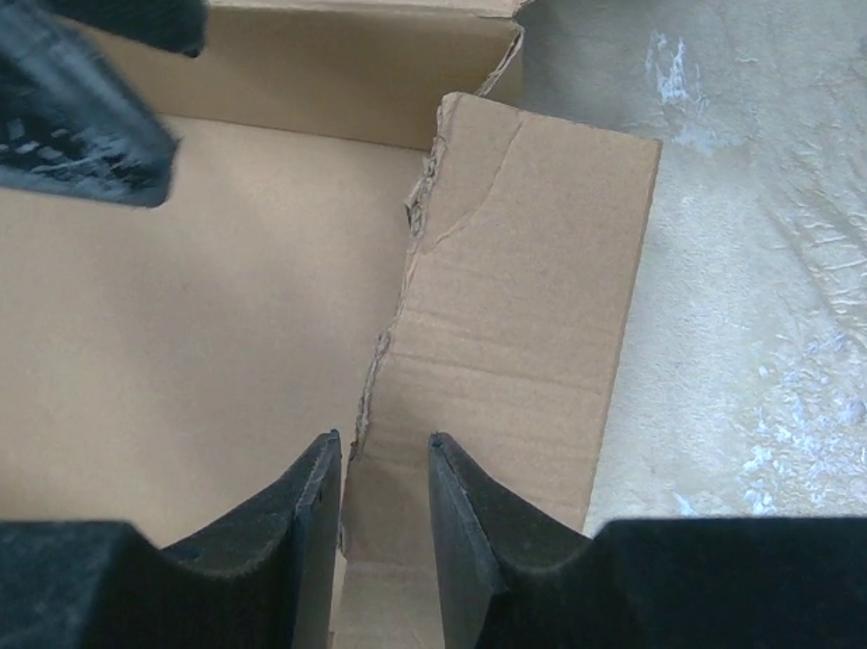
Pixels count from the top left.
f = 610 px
the box near 69,358 distance from fingertips: 164 millimeters
